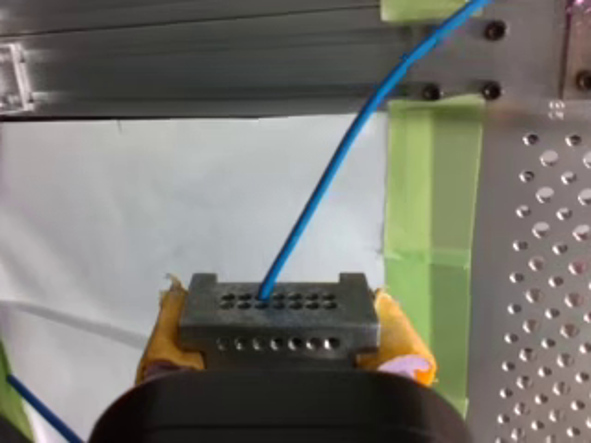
the camera and the surface at (176, 117) more than 20 centimeters apart?
yes
How far from the camera would you say the surface at (168, 69) is? A rough figure will do.
36 centimeters
What is the direct line distance between the surface at (8, 21) and the surface at (58, 117)? A rough figure will do.
7 centimeters
Compute the depth of the surface at (54, 202) in camera coordinates. A rough figure will do.
44 centimeters
Depth of the surface at (499, 360) from the viewer? A rough figure will do.
34 centimeters
How far into the scene is the surface at (8, 21), counting from the camera? A rough figure will do.
39 centimeters
The surface at (58, 117) — depth? A rough figure will do.
40 centimeters
What's the z-distance of the surface at (0, 163) from the camera? A rough figure will do.
44 centimeters
